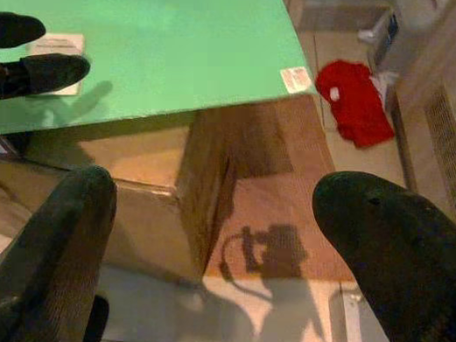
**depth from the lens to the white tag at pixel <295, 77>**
31 cm

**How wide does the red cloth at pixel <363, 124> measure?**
12 cm

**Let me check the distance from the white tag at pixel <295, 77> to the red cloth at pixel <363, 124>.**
63 cm

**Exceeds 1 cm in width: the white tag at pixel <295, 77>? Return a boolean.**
true

